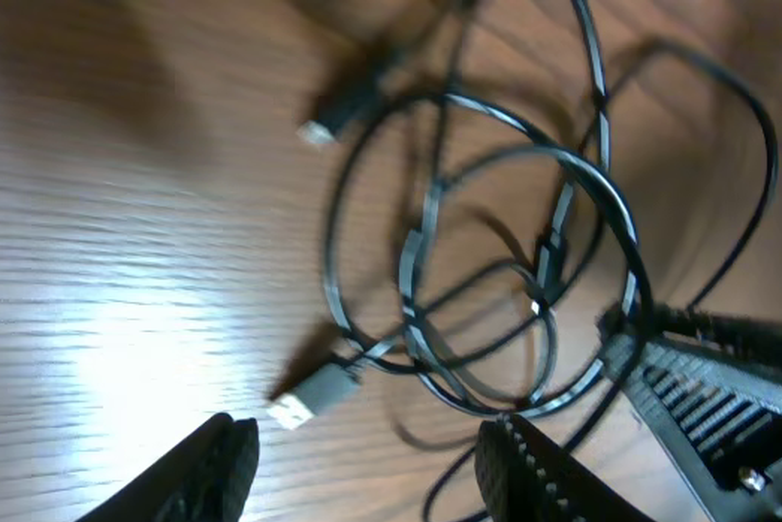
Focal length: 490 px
Camera-to-plug at <331, 386> range? Roughly is fine. Say it as you would aloud.
Eighteen centimetres.

I'm curious how long the plug at <331, 386> is. Roughly is fine. Say it as you would aloud.
Three centimetres.

